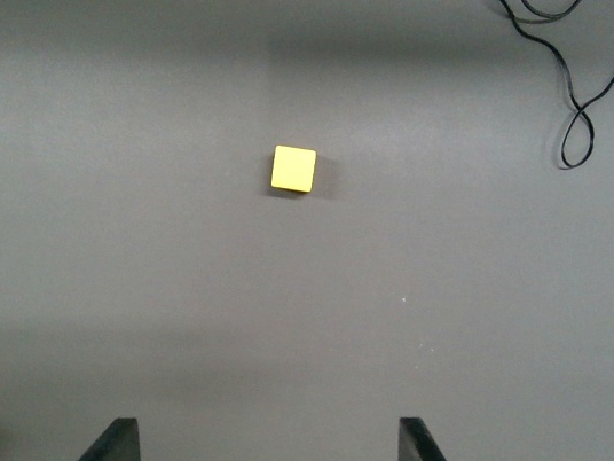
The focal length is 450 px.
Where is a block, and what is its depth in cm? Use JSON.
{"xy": [294, 163], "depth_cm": 54.3}
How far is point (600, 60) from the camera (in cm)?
55.8
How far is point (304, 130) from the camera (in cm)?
58.7
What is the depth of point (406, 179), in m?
0.593
